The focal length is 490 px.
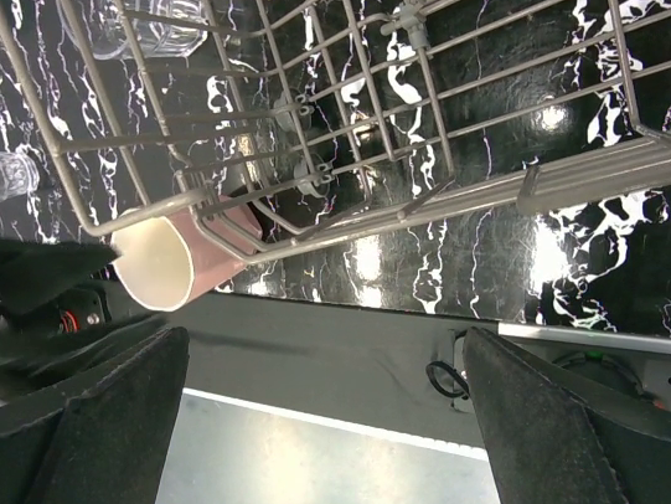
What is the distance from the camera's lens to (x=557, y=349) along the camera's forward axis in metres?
0.362

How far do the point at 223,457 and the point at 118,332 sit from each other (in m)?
0.322

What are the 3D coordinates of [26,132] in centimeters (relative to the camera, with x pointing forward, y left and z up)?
(55.2, 35.3, 13.7)

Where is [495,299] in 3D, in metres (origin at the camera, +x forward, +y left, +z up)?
(0.376, -0.124, -0.037)

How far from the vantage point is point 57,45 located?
0.498 metres

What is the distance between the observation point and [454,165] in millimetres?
364

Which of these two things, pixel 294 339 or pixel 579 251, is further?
pixel 294 339

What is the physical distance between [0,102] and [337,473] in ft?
1.841

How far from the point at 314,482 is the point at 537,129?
0.400 meters

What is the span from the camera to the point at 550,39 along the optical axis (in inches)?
12.55

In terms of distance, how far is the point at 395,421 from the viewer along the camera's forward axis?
1.445ft

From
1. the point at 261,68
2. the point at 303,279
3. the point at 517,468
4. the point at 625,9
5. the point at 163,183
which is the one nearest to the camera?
the point at 517,468

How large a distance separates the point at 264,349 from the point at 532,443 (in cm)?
40.5

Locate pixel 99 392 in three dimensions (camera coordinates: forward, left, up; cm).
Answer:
(9.2, 4.6, -2.7)

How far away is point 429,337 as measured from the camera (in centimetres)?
40.5

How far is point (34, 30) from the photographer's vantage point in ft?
1.662

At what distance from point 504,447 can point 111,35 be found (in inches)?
19.72

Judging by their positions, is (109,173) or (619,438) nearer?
(619,438)

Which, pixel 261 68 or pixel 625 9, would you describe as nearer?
pixel 625 9

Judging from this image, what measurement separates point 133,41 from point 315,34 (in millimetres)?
163

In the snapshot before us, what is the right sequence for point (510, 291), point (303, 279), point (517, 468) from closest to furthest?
1. point (517, 468)
2. point (510, 291)
3. point (303, 279)

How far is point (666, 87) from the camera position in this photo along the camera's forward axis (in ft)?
0.983

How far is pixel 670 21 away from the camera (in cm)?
29.1
